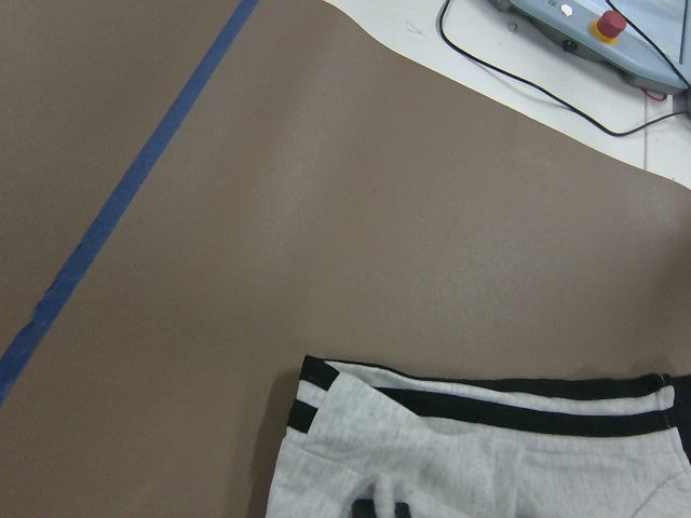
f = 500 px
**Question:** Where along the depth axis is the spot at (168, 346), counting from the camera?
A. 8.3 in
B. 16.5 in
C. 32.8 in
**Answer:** A

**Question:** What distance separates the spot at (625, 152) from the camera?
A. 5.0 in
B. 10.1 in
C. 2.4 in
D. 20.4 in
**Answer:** D

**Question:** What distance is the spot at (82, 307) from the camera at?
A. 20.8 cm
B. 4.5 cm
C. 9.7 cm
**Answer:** A

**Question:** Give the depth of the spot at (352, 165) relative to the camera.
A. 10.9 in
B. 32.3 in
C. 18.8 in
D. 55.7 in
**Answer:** A

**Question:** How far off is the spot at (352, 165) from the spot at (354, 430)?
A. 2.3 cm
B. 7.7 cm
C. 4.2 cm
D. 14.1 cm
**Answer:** D

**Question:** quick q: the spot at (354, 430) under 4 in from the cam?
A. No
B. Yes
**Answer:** A

